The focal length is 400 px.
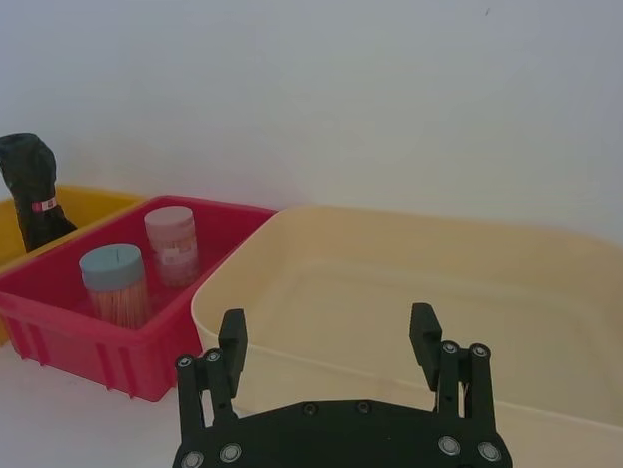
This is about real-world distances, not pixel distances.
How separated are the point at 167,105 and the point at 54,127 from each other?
0.613ft

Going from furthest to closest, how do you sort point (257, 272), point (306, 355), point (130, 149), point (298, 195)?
point (130, 149) → point (298, 195) → point (257, 272) → point (306, 355)

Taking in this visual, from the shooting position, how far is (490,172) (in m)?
0.394

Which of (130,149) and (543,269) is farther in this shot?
(130,149)

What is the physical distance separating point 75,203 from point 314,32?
1.291ft

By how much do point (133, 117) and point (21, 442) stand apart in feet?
1.205

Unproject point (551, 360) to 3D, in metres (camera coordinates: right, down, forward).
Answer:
(0.212, 0.112, 0.346)

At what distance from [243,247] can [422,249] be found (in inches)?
8.11

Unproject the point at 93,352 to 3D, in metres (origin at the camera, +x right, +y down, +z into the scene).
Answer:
(-0.164, 0.089, 0.295)

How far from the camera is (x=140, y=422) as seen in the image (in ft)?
0.965

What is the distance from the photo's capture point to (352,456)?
3.93 inches

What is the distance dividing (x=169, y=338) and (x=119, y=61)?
1.163 ft

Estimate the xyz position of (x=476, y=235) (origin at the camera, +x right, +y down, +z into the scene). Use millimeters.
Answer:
(177, 2, 422)

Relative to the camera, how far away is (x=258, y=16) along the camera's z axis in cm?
40.0

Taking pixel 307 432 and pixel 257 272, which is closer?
pixel 307 432

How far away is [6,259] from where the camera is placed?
0.501 metres

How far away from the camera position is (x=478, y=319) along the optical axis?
396 mm

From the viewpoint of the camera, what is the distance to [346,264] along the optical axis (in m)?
0.479

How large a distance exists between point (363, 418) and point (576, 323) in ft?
1.204

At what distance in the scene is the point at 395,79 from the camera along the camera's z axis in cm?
38.5

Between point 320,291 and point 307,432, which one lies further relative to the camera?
point 320,291

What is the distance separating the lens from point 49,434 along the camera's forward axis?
0.944ft

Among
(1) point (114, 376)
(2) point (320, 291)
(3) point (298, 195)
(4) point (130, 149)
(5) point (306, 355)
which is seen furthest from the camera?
(4) point (130, 149)
